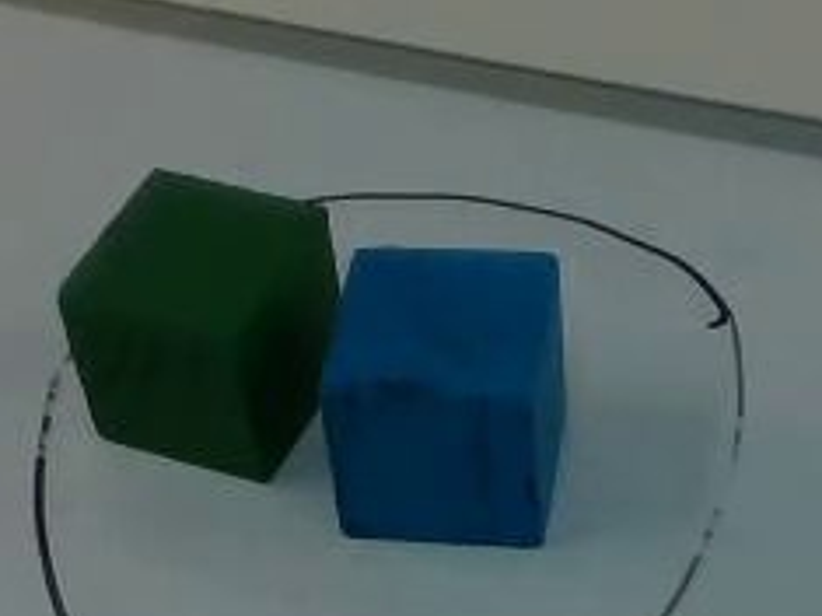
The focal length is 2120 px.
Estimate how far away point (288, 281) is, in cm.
49.5
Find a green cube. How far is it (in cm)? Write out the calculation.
Pixel: (197, 309)
Edges: (164, 451), (225, 185)
Span in the image = sqrt((225 - 164)**2 + (451 - 185)**2) = 273 px
Real span ~ 6.5 cm
Depth = focal length * real span / span in the image = 2120 * 6.5 / 273 = 50.5 cm
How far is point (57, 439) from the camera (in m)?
0.533
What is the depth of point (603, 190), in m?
0.582
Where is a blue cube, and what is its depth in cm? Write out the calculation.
Pixel: (445, 379)
Edges: (444, 250), (444, 540)
Span in the image = 540 - 250 = 290 px
Real span ~ 6.7 cm
Depth = focal length * real span / span in the image = 2120 * 6.7 / 290 = 49.0 cm
